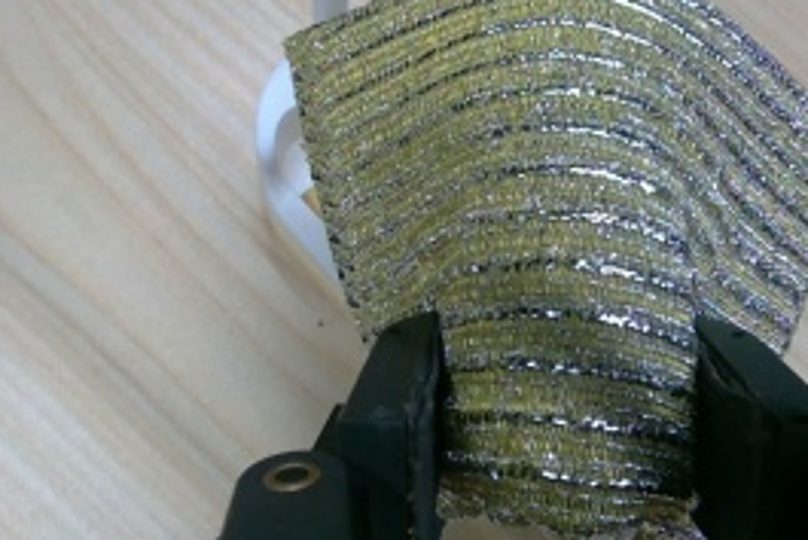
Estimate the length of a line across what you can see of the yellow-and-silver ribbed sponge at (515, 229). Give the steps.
True size ≈ 8.9 cm
Edges: (308, 155), (790, 328)
Apparent size = √((790 - 308)² + (328 - 155)²) = 512 px
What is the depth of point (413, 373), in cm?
8.1
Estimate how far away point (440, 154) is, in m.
0.095
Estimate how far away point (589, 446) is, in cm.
8.5
